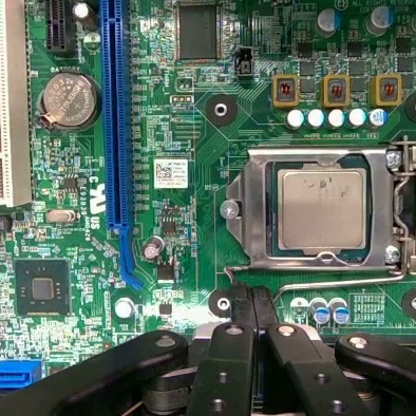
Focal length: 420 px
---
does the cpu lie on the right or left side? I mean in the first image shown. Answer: right
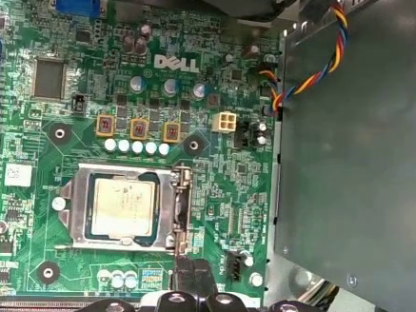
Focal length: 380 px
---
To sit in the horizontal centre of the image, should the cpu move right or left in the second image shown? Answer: right
